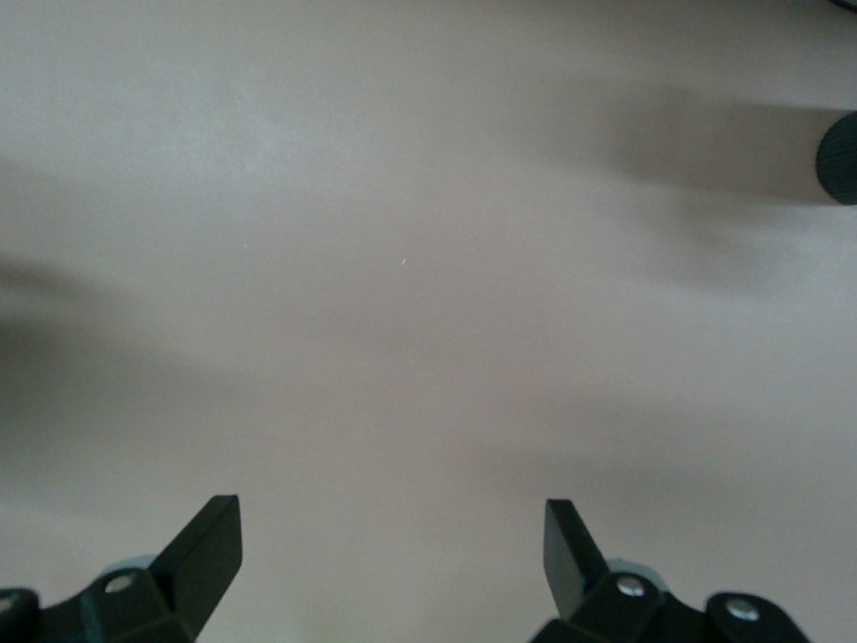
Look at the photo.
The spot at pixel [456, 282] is 0.0 centimeters above the table.
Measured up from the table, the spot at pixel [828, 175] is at 1.8 centimeters.
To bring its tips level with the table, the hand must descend 41.2 centimeters.
